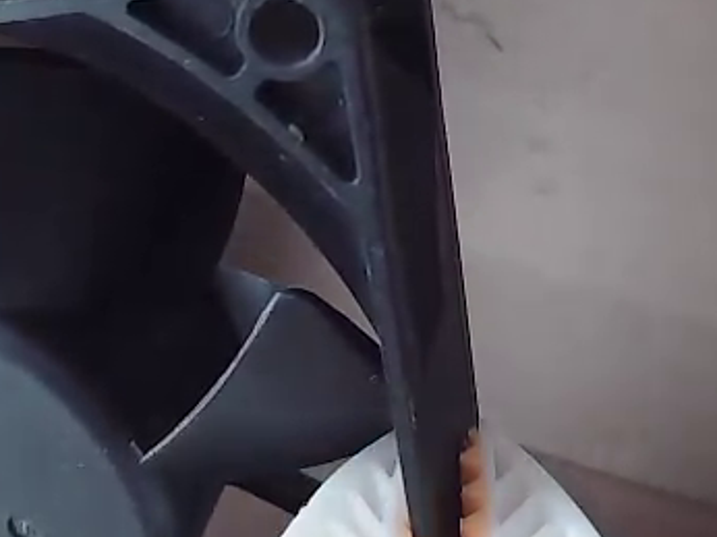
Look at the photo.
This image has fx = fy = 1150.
1. Guess how far pixel (x=403, y=322) is from the lens. In mm, please. Roughly is fine. Return JSON.
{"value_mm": 112}
2. Say whether pixel (x=150, y=492) sits closer to the lens than pixel (x=537, y=438) does. Return JSON.
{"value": true}
3. Tell me how far into the scene pixel (x=270, y=444) sits, measured from the camera. In mm, please. Roughly is fine. Return JSON.
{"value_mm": 133}
4. Estimate the distance from the camera to pixel (x=65, y=218). In mm, please. Roughly is fine. Return JSON.
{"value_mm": 126}
5. What distance is pixel (x=492, y=131) from the camera at? In mm, please. Roughly is fine. Return JSON.
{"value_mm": 207}
